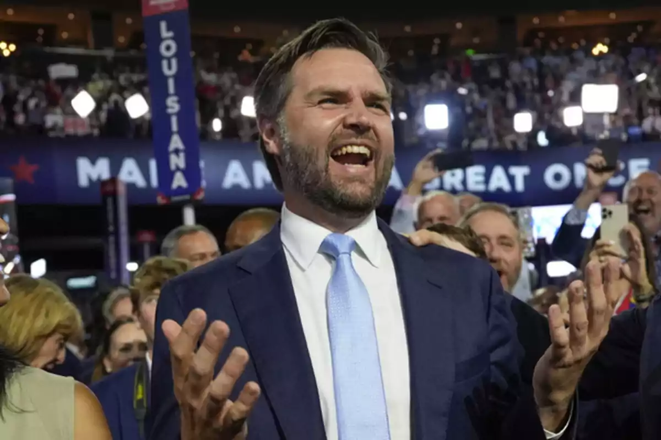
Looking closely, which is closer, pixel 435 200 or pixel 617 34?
pixel 435 200

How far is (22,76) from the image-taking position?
36.5ft

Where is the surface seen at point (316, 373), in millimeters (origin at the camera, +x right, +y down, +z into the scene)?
(-23, 249, 1498)

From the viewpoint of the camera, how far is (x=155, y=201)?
1179cm

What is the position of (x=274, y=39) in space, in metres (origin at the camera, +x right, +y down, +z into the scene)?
(-1.03, -3.34, 17.03)

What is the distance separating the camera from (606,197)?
644 cm

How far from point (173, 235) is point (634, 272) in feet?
6.86

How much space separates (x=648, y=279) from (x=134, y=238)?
1143cm

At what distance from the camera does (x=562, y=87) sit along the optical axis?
41.1ft

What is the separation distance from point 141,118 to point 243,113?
50.9 inches

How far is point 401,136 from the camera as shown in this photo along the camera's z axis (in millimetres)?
12008

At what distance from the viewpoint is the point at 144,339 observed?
355cm

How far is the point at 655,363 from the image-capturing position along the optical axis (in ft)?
5.74

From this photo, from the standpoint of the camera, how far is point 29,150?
1114cm

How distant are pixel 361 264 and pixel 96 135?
10.2m

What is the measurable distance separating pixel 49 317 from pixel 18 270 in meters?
5.99

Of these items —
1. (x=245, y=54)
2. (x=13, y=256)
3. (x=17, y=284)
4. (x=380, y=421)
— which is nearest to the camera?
(x=380, y=421)

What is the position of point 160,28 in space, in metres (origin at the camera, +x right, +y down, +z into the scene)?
(-1.16, -1.30, 6.25)

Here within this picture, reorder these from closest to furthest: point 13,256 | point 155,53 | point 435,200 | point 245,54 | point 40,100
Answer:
point 435,200
point 155,53
point 13,256
point 40,100
point 245,54

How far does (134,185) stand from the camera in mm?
11633

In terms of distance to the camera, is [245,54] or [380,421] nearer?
[380,421]

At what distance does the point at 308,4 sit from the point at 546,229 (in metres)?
6.30
